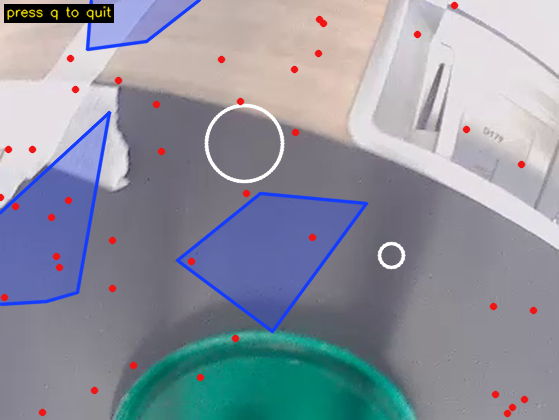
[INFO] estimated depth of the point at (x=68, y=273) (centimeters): 10.3
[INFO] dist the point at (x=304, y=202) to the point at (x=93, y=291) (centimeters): 6.1
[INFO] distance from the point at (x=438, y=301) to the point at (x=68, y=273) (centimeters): 10.0
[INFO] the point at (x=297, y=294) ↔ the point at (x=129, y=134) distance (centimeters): 6.5
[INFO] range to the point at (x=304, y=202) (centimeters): 10.3
